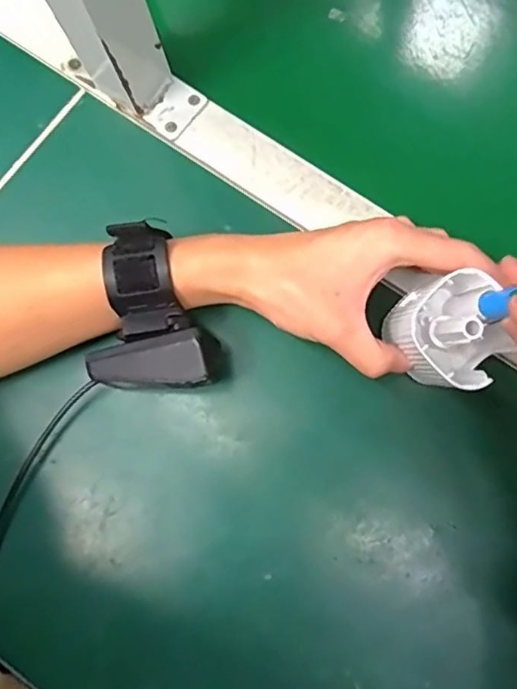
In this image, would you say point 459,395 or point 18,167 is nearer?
point 459,395

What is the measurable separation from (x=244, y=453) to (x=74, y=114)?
25.6 centimetres

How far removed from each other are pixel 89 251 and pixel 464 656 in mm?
301

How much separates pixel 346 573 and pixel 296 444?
0.251 feet

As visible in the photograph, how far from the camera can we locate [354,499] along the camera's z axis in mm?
347

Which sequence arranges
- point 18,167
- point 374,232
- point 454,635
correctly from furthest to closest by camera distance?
point 18,167 > point 454,635 > point 374,232

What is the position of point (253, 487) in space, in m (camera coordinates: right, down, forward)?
(-0.001, 0.083, 0.355)

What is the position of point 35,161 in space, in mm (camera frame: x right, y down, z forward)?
(-148, -124, 400)

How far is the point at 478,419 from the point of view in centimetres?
33.4

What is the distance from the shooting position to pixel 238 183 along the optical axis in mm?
381

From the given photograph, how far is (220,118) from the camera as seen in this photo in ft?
1.29

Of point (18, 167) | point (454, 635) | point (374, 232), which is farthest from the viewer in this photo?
point (18, 167)

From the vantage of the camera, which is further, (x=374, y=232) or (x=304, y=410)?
(x=304, y=410)

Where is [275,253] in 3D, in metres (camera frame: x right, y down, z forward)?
(0.010, -0.049, 0.308)

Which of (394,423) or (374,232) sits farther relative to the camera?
(394,423)

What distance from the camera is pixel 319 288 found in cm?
30.1

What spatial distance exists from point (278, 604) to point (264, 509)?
51 mm

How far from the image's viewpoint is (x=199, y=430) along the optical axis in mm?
361

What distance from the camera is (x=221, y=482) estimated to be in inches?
14.08

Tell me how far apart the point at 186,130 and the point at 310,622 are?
313 mm

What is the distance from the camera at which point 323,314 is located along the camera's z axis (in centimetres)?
30.4

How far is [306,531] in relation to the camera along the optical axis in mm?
346

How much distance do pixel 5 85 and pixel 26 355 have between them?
20.2 centimetres
